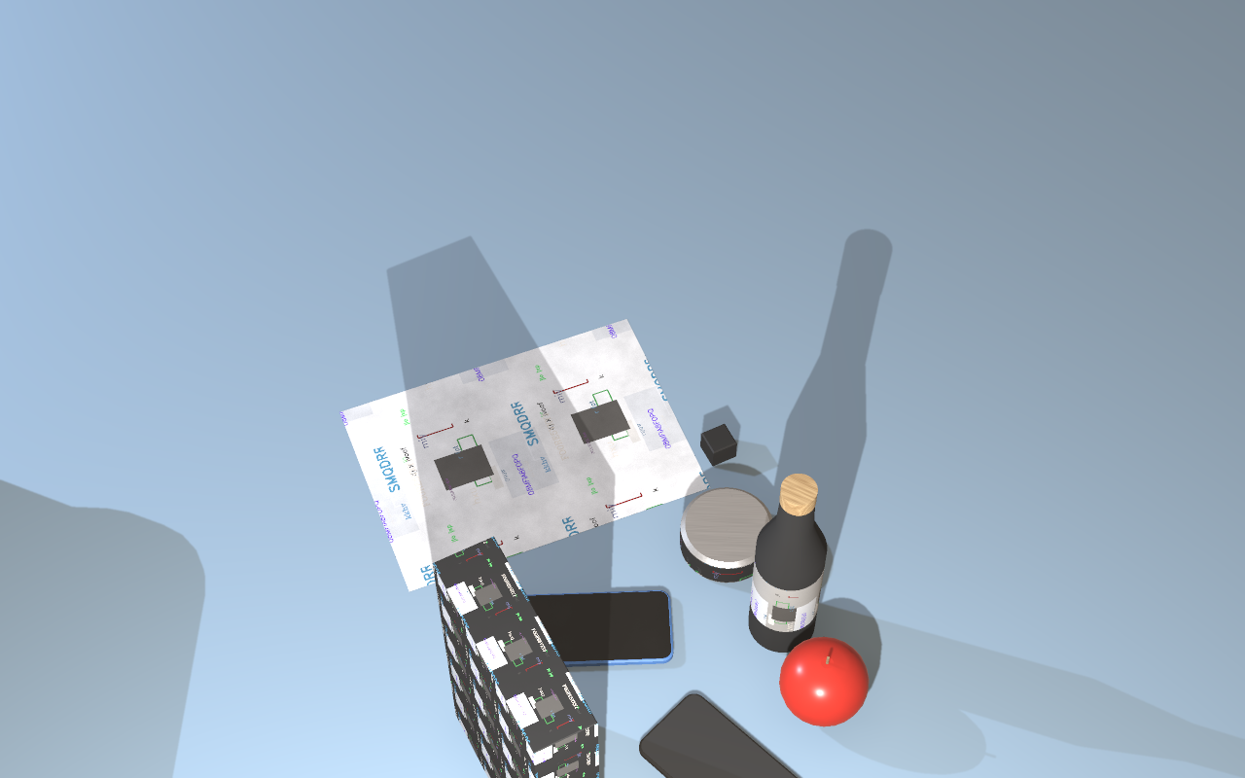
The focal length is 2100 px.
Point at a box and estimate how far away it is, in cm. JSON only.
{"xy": [510, 673], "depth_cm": 155.7}
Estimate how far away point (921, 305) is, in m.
2.084
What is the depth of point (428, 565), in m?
1.920
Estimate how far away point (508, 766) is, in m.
1.667
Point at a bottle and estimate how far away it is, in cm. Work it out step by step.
Position in the image: (788, 570)
Edge pixels: (755, 559), (824, 566)
Size in the image = √((824 − 755)² + (566 − 559)²) = 69 px
True size ≈ 5.8 cm
Depth = focal length × true size ÷ size in the image = 2100 × 5.8 ÷ 69 = 176.5 cm
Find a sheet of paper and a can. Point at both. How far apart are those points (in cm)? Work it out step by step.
Sheet of paper: pixel (522, 450), depth ≈ 198.9 cm
Can: pixel (723, 533), depth ≈ 189.8 cm
Difference across the image ≈ 19.9 cm
Depth difference = 198.9 − 189.8 = 9.1 cm
Distance = √(difference across the image² + depth difference²) = √(19.9² + 9.1²) = 21.9 cm
